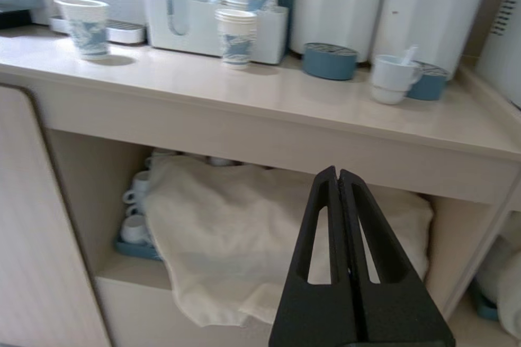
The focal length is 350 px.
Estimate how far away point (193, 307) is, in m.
0.825
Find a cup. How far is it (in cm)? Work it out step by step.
Pixel: (395, 75)
Endpoints: (371, 74), (411, 86)
Apparent size = √((411 − 371)² + (86 − 74)²) = 42 px
Real size ≈ 7.5 cm
Distance from the camera = focal length × real size ÷ apparent size = 350 × 7.5 ÷ 42 = 62.5 cm
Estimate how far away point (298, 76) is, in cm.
71.2
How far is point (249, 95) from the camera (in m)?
0.579
